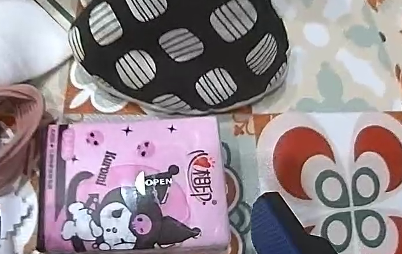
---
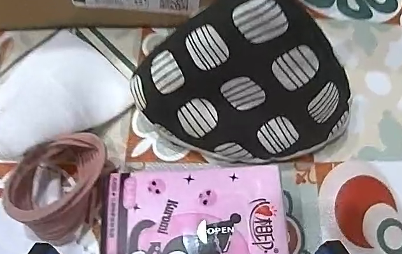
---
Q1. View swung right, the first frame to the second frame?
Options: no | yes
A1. no

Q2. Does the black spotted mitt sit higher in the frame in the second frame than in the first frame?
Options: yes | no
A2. no

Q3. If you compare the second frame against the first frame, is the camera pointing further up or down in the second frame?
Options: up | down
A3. up

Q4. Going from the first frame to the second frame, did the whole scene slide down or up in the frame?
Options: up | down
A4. down

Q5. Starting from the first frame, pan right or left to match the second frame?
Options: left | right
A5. left

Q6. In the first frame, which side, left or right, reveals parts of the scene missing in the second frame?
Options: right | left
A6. right

